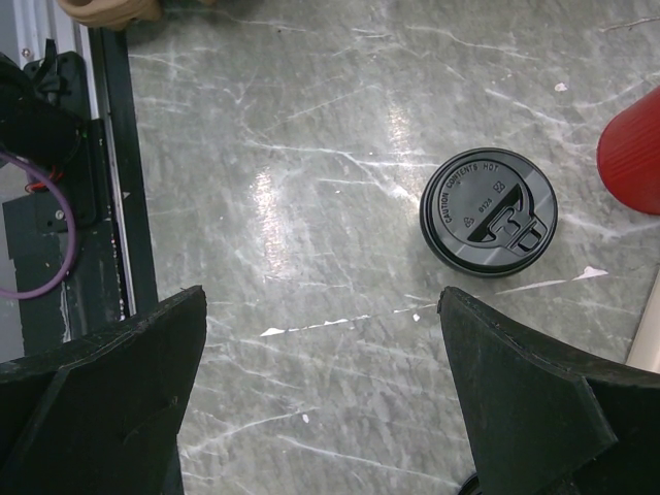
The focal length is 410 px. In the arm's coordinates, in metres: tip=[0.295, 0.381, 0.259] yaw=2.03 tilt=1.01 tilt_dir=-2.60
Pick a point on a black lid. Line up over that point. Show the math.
Black lid: pixel (489, 203)
Going straight down, the gripper lands at: (367, 296)
Error right in the image ≈ 0.090 m
Error up in the image ≈ 0.060 m
Image right, in the arm's axes = (cos(yaw), sin(yaw)) = (cos(2.03), sin(2.03)) = (-0.443, 0.896)
Image up, in the arm's axes = (-sin(yaw), cos(yaw)) = (-0.896, -0.443)
Move = error right × image right + error up × image up = 0.090 × (-0.443, 0.896) + 0.060 × (-0.896, -0.443) = (-0.094, 0.054) m
Goal = tip + move = (0.295, 0.381) + (-0.094, 0.054) = (0.201, 0.435) m
Length of the move = √((-0.094)² + 0.054²) = 0.108 m
Lined up before the move (within 0.02 m)? 0.108 ≥ 0.02, so no
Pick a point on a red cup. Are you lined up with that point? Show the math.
Red cup: pixel (629, 146)
Going straight down, the gripper lands at: (367, 296)
Error right in the image ≈ 0.217 m
Error up in the image ≈ 0.119 m
Image right, in the arm's axes = (cos(yaw), sin(yaw)) = (cos(2.03), sin(2.03)) = (-0.443, 0.896)
Image up, in the arm's axes = (-sin(yaw), cos(yaw)) = (-0.896, -0.443)
Move = error right × image right + error up × image up = 0.217 × (-0.443, 0.896) + 0.119 × (-0.896, -0.443) = (-0.203, 0.142) m
Goal = tip + move = (0.295, 0.381) + (-0.203, 0.142) = (0.092, 0.523) m
Length of the move = √((-0.203)² + 0.142²) = 0.248 m
Lined up (within 0.02 m)? 0.248 ≥ 0.02, so no
